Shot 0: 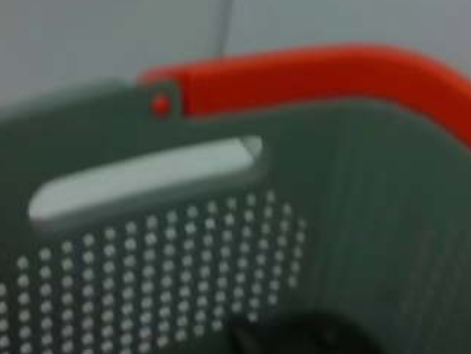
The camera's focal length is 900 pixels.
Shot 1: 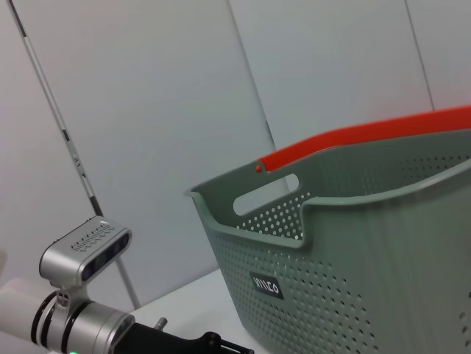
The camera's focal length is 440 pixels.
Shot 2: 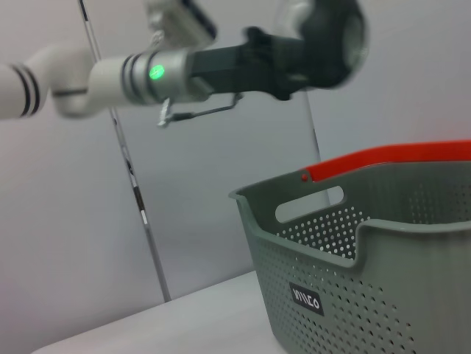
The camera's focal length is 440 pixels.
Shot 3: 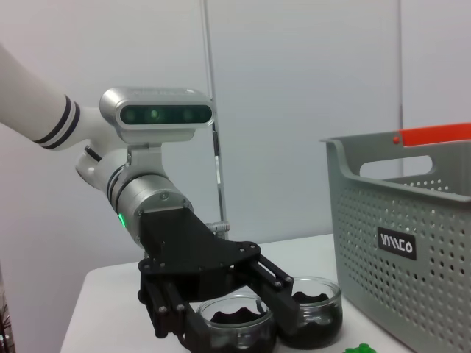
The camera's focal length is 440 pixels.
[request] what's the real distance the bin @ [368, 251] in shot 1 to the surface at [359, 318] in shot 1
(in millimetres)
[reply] about 66 mm
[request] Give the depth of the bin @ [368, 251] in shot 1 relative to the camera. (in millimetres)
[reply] about 289 mm
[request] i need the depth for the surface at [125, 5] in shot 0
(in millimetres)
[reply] about 606 mm
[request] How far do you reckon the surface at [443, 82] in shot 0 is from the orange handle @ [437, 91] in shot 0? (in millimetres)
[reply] about 5 mm
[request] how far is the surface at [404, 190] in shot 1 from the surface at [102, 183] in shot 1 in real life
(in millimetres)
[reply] about 599 mm
